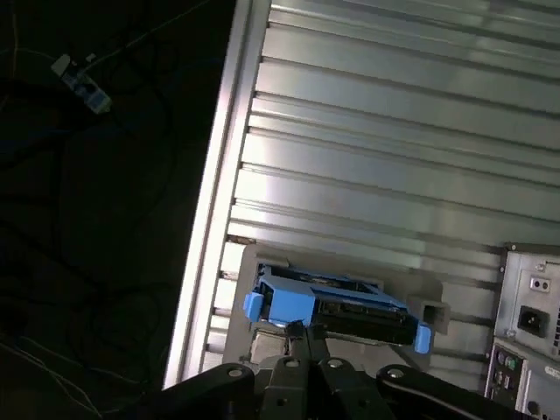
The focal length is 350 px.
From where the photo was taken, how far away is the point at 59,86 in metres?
1.15

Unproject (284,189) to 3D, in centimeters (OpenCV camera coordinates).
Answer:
(0.5, -2.7, 37.2)

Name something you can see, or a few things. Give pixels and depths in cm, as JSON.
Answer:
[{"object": "grey stand", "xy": [248, 270], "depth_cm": 36.0}]

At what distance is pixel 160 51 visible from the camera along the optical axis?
1183mm

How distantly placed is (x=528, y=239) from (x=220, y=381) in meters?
0.40

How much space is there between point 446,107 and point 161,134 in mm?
1003

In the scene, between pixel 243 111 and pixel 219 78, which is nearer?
pixel 243 111

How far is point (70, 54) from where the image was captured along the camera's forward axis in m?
1.15

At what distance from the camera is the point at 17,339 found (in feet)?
3.76

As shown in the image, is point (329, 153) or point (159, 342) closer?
point (329, 153)

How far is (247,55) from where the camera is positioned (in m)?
0.37

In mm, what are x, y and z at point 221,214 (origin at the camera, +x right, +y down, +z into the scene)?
(-62, 1, 369)

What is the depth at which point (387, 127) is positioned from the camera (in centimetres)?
37.6

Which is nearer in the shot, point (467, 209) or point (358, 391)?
point (358, 391)

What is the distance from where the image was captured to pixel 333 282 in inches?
12.15

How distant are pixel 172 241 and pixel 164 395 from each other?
112.1 cm

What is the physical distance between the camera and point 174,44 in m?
1.19

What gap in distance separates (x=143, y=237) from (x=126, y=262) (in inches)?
4.01
